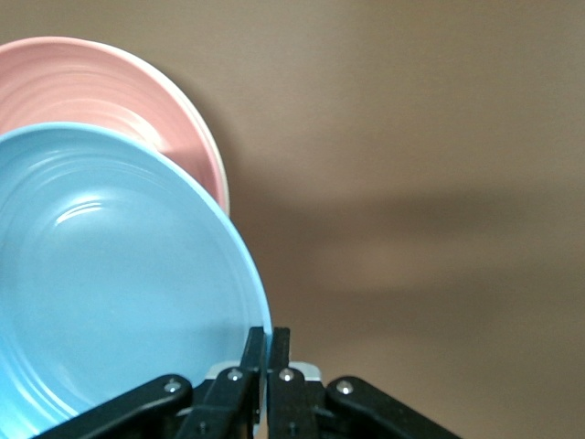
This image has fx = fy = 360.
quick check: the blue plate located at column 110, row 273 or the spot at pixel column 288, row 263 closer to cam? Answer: The blue plate located at column 110, row 273, I think.
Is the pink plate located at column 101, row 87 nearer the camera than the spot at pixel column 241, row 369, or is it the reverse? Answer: Closer: the spot at pixel column 241, row 369
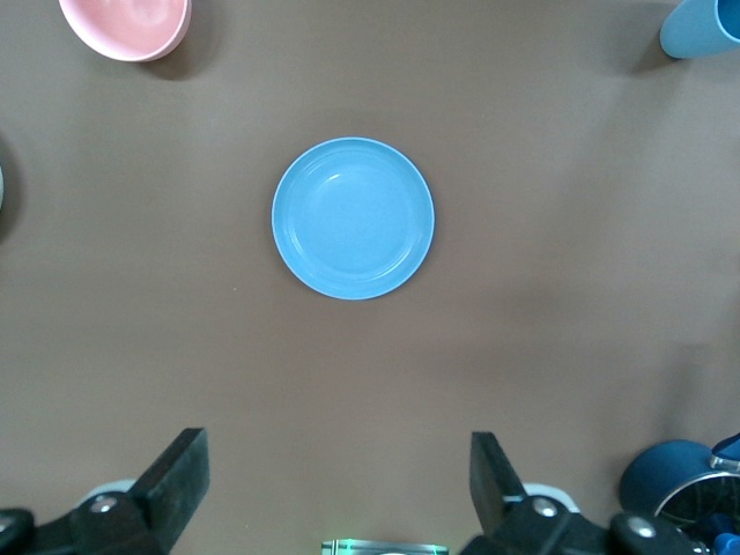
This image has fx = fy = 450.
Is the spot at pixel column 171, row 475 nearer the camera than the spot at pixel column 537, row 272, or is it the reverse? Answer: Closer: the spot at pixel column 171, row 475
